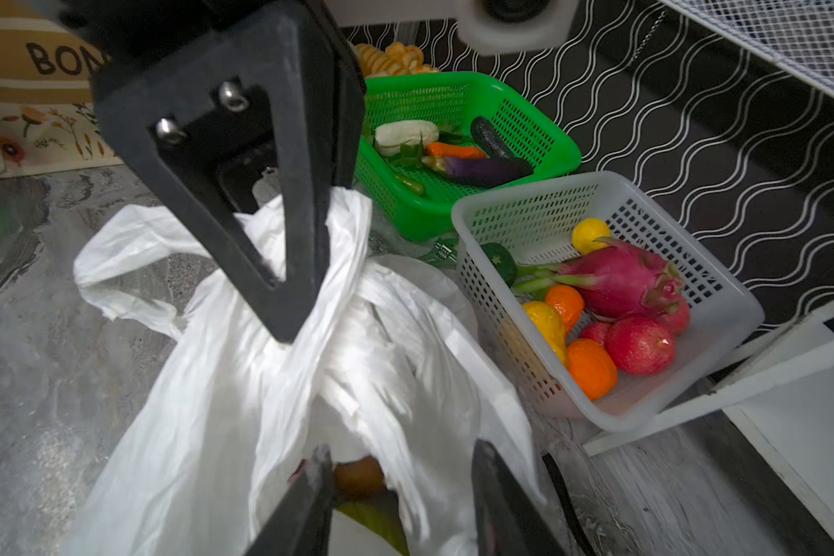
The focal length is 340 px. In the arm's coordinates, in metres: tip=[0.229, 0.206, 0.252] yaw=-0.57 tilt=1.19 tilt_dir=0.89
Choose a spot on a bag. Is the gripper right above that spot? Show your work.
Bag: at (385, 382)
Going straight down, the gripper lands at: (317, 539)
Gap right in the picture ≈ -0.007 m, after correcting for the viewing angle (in raw pixels, the point is right of the landing spot)
Gap up in the picture ≈ 0.015 m
Picture right, in the arm's axes = (cos(yaw), sin(yaw)) = (cos(-0.57), sin(-0.57)) = (0.842, -0.540)
Picture up, in the arm's axes = (-sin(yaw), cos(yaw)) = (0.540, 0.842)
Move = gap right × picture right + gap up × picture up = -0.007 × (0.842, -0.540) + 0.015 × (0.540, 0.842) = (0.002, 0.016) m
Goal = tip + move = (0.229, 0.206) + (0.002, 0.016) = (0.231, 0.222) m
Length of the move = √(0.002² + 0.016²) = 0.016 m
Lined up (within 0.02 m)? 0.016 < 0.02, so yes
